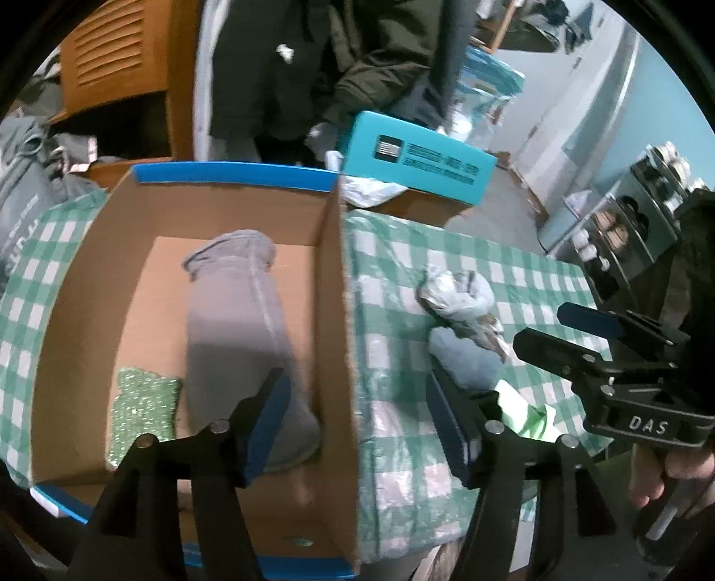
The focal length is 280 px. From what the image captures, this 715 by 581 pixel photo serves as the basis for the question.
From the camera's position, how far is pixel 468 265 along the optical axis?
1.278 ft

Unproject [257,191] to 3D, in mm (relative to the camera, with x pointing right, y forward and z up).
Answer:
(-98, 243, 108)

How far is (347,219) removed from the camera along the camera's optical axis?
0.340m

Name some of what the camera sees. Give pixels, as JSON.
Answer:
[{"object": "cardboard box", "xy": [333, 313]}]

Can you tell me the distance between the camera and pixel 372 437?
22.4cm

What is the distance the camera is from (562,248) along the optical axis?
3.575ft

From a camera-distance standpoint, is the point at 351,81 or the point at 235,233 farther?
the point at 351,81

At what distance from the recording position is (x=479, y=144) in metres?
0.524

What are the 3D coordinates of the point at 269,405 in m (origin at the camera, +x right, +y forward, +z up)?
(-0.031, 0.088, -0.037)

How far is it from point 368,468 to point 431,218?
0.602 metres

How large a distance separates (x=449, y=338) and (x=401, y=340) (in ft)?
0.175

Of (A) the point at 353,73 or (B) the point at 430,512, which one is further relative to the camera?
(A) the point at 353,73

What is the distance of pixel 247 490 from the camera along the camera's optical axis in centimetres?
18.2

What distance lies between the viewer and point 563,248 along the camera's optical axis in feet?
3.544

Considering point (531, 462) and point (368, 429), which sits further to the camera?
point (368, 429)

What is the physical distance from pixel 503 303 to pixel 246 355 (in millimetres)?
371

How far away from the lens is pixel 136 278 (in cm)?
23.5

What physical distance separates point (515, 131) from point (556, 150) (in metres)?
0.311
